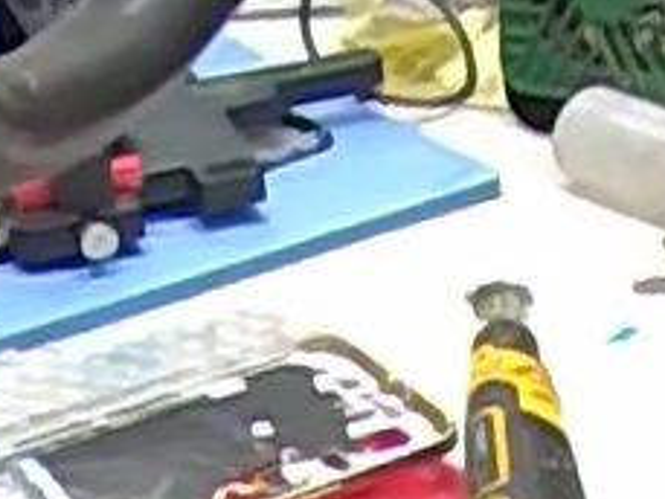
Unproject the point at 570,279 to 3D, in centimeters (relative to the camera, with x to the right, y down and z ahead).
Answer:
(7.7, 1.0, 60.6)

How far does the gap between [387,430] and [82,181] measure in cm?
14.5

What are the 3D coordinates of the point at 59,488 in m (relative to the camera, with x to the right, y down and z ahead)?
(-0.072, 0.063, 0.505)

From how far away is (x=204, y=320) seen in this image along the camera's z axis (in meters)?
0.59

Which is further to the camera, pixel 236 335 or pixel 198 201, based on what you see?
pixel 198 201

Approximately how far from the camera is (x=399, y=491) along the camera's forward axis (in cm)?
50.2

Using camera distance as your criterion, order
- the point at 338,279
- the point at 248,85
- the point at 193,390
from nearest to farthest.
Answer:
the point at 193,390 < the point at 338,279 < the point at 248,85

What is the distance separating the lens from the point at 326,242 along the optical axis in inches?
25.57

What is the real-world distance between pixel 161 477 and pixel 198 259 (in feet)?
0.45

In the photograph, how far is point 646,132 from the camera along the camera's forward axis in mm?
649

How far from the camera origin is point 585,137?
2.189 ft

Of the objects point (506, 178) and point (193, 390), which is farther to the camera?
point (506, 178)

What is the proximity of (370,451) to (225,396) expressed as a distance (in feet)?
0.19

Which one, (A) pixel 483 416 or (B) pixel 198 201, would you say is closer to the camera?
(A) pixel 483 416

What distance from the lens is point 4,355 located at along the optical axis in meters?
0.58

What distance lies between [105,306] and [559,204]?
164mm

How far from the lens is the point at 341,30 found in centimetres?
80.1

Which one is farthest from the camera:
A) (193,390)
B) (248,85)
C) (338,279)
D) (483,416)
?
(248,85)

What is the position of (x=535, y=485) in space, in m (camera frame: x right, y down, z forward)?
(0.049, 0.057, 0.453)

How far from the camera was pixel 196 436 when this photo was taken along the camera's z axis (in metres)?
0.53

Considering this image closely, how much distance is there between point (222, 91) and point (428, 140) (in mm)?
79

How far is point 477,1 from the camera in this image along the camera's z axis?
0.87 m

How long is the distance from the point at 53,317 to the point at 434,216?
5.40 inches
